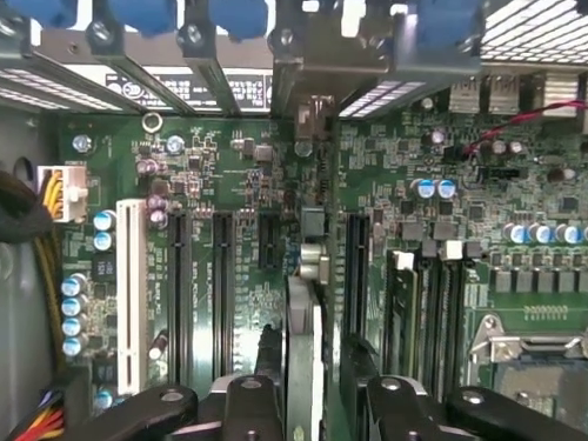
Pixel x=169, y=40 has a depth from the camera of 0.10 metres.
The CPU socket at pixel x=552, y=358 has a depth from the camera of 0.23 metres.
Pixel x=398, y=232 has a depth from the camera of 0.22 metres.
